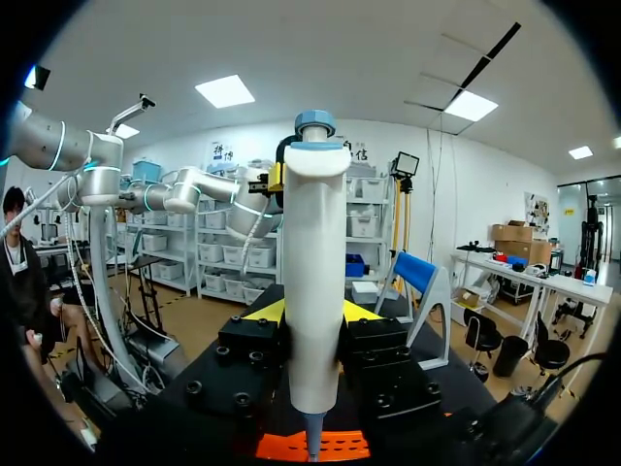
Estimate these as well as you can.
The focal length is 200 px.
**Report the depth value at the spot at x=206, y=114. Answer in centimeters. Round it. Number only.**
239

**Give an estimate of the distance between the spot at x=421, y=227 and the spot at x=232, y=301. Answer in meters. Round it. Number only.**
2.78

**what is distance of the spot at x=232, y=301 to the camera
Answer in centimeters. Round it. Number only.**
244

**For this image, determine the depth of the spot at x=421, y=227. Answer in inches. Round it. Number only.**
103

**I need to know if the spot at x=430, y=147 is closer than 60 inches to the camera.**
no

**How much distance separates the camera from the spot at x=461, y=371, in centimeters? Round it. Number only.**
31

